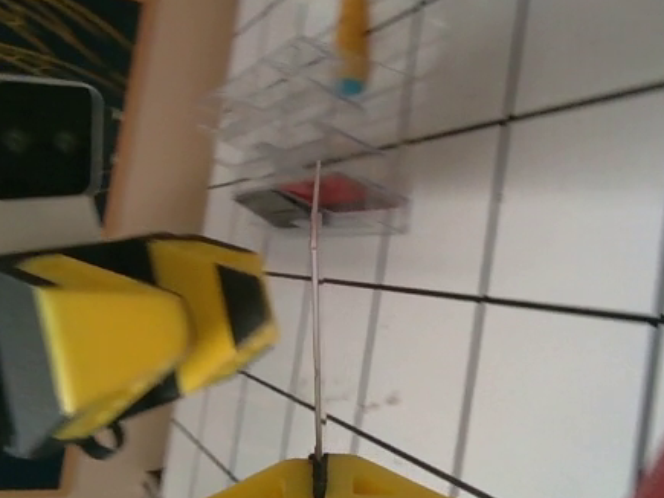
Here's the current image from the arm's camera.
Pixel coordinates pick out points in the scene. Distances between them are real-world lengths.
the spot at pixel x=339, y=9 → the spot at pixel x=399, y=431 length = 33.3 cm
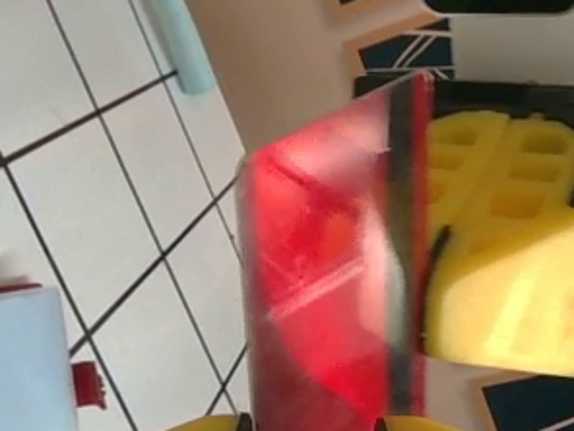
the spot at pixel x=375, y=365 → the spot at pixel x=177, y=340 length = 38.6 cm
